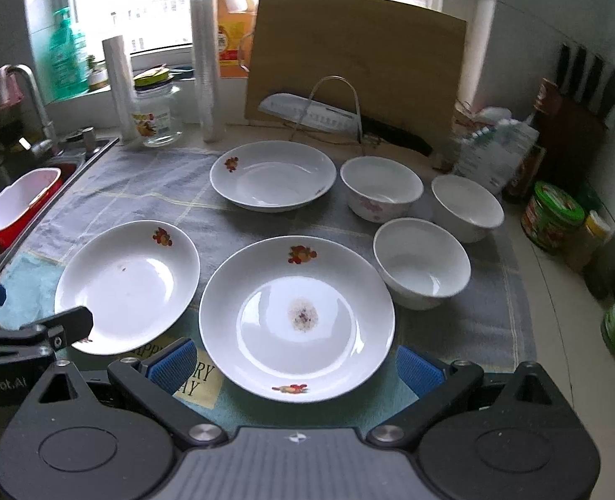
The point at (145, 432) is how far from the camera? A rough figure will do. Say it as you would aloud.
five centimetres
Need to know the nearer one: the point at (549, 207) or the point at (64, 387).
the point at (64, 387)
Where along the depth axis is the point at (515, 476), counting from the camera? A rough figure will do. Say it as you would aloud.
three centimetres
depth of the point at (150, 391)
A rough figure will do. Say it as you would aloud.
six centimetres
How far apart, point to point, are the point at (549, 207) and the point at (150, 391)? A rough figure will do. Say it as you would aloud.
fifty-two centimetres
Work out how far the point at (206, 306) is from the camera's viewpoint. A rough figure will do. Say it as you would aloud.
twenty-eight centimetres
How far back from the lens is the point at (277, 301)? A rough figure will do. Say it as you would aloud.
thirty-one centimetres
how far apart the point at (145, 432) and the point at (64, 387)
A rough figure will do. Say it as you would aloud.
four centimetres
